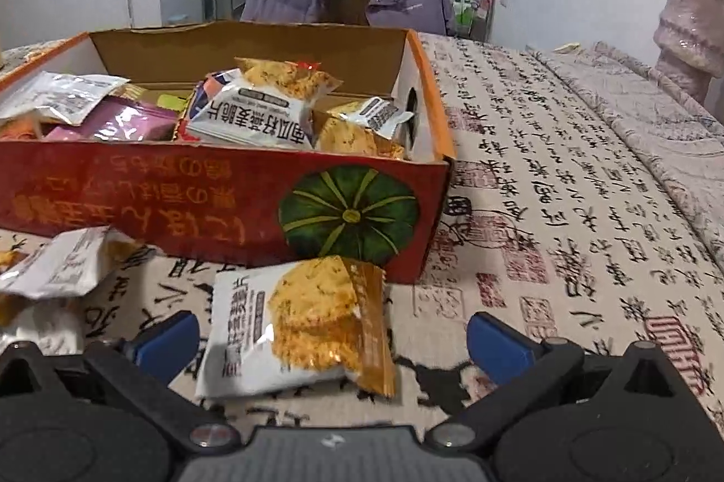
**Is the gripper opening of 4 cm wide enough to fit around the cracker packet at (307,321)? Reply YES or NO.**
NO.

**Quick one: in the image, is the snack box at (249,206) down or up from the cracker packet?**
up

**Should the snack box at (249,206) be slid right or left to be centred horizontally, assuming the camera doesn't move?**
right

